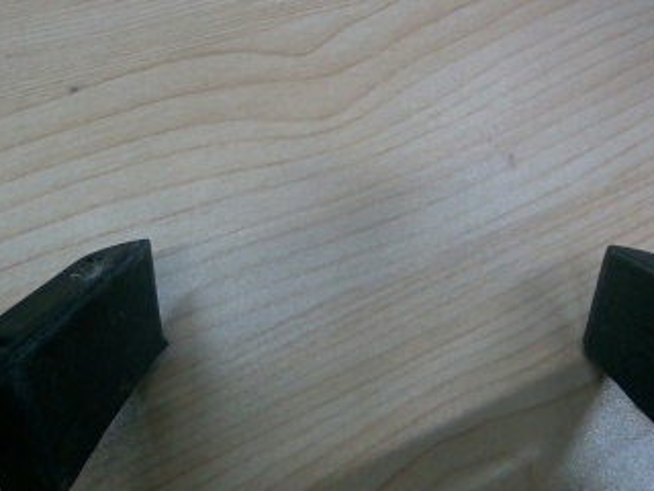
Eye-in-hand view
Estimate depth: the spot at column 207, row 238.
[1] 0.107 m
[2] 0.051 m
Answer: [1] 0.107 m
Is the spot at column 309, row 305 or the spot at column 70, row 365 the nearer one?
[1] the spot at column 70, row 365
[2] the spot at column 309, row 305
Answer: [1] the spot at column 70, row 365
Give the depth of the spot at column 428, row 226 relative to the camera.
[1] 0.108 m
[2] 0.058 m
[3] 0.031 m
Answer: [1] 0.108 m
I'm trying to tell which is farther from the camera, the spot at column 17, row 350 or the spot at column 172, row 125.
[1] the spot at column 17, row 350
[2] the spot at column 172, row 125
Answer: [2] the spot at column 172, row 125
Give an estimate of the distance between the spot at column 428, row 226 and the spot at column 544, row 271.
[1] 0.041 m
[2] 0.060 m
[3] 0.029 m
[4] 0.086 m
Answer: [3] 0.029 m
